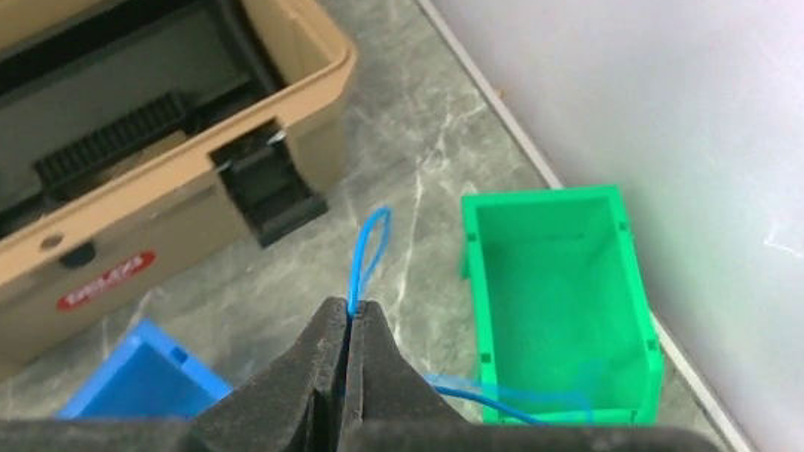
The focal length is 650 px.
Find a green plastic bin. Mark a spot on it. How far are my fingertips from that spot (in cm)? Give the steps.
Where the fingertips would meet: at (350, 310), depth ≈ 14.9 cm
Green plastic bin: at (566, 336), depth ≈ 51.4 cm
Forward = object depth − fingertip depth = 51.4 − 14.9 = 36.5 cm
Right of the fingertips ≈ 15.8 cm
Down from the fingertips ≈ 6.7 cm
Straight-line distance = √(forward² + right² + down²) = √(36.5² + 15.8² + 6.7²) = 40.3 cm
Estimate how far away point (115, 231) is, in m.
0.390
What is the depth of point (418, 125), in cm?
60.6
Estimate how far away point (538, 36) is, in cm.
55.2
